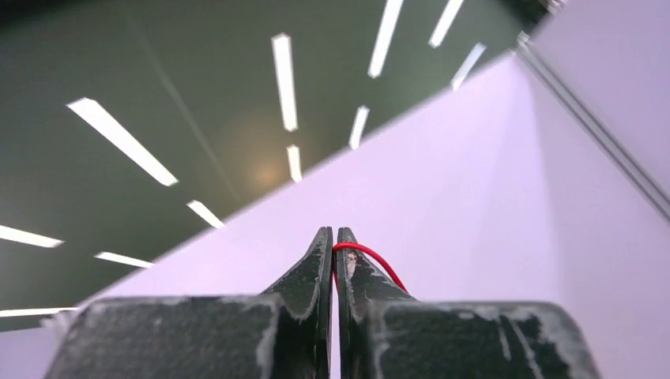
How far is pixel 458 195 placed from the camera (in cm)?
78.7

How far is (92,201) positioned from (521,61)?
2.358 metres

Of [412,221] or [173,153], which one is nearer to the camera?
[412,221]

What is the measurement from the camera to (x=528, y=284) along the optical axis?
28.65 inches

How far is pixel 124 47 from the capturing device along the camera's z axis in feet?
5.735

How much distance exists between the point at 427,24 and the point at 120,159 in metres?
2.389

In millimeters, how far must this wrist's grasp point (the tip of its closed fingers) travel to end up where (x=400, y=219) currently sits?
626

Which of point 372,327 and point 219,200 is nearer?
point 372,327

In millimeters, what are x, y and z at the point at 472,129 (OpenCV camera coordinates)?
(330, -154, 850)

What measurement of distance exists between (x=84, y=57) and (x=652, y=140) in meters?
2.254

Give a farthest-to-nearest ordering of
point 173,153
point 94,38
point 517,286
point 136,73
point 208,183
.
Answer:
point 208,183
point 173,153
point 136,73
point 94,38
point 517,286

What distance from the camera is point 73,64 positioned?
1678mm

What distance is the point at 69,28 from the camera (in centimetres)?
160.6

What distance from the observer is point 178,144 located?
215.2cm

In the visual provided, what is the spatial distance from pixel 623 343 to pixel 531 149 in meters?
0.456

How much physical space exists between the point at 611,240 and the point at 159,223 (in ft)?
8.235

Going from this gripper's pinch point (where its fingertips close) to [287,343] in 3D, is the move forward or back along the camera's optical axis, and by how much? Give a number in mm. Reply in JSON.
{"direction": "back", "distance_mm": 110}

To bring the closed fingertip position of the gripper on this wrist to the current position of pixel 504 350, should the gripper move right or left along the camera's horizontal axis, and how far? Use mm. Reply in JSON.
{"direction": "right", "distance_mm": 17}

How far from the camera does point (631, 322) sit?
0.715 metres

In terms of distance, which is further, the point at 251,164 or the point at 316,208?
the point at 251,164

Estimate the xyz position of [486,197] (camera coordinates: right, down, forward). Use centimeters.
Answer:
(33.8, 1.7, 78.9)

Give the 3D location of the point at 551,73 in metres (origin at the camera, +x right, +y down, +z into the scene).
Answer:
(0.572, -0.318, 0.920)

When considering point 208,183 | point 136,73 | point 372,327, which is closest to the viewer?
point 372,327

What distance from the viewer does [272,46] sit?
2.144 meters

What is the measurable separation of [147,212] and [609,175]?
2.465m

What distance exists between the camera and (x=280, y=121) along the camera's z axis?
245.9cm

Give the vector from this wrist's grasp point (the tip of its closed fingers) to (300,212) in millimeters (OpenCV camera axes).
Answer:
(-85, 30, 600)
